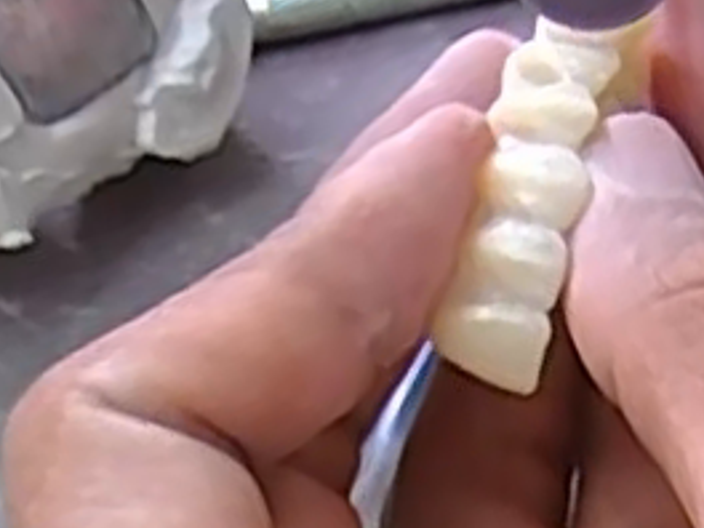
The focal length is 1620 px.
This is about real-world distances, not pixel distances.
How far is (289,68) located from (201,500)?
145 millimetres

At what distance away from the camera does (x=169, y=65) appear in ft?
0.746

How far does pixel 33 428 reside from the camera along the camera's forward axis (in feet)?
0.413

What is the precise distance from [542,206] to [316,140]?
0.366 feet

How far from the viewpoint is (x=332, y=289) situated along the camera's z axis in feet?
0.430

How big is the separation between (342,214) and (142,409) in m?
0.023

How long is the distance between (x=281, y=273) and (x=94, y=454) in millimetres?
21

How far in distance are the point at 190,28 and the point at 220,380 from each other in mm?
111

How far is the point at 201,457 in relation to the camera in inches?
4.88

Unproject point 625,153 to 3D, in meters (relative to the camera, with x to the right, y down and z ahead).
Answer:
(0.024, -0.010, 0.141)

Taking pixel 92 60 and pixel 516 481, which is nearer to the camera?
pixel 516 481

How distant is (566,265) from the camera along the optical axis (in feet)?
0.443

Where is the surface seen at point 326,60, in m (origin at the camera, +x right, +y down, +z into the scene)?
(-0.004, -0.032, 0.259)

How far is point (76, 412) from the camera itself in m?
0.124

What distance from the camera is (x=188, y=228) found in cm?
23.6

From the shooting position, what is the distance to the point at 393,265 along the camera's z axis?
5.24 inches

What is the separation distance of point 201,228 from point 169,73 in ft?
0.076

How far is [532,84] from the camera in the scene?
0.483 feet

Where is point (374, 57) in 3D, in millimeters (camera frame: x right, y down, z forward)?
(4, -32, 257)
